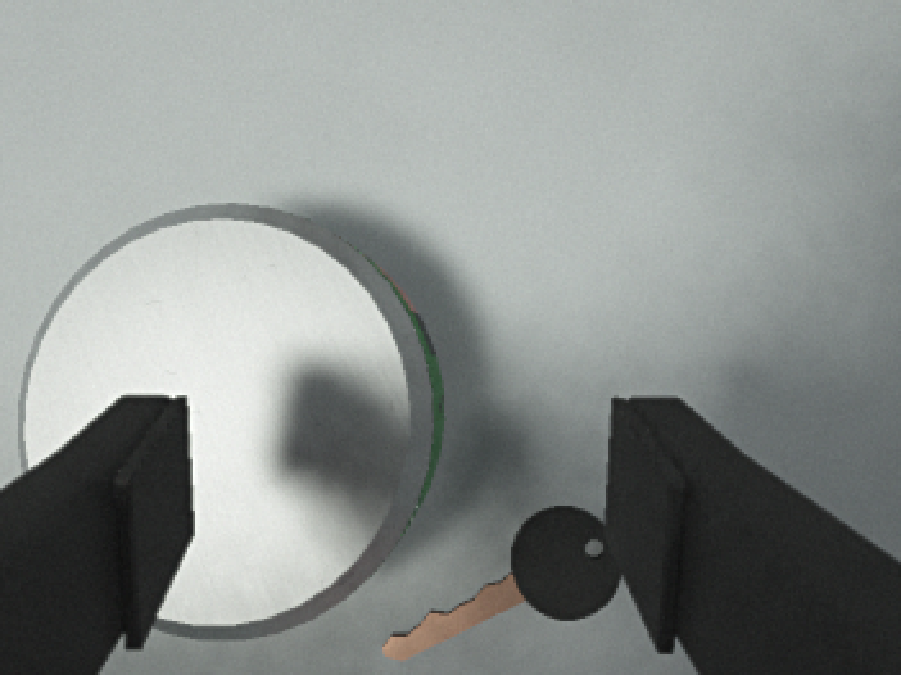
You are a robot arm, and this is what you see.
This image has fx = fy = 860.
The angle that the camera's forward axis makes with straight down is 5°.
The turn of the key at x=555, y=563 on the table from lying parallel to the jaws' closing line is 36°.
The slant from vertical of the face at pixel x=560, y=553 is 90°.
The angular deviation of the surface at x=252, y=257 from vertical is 90°.
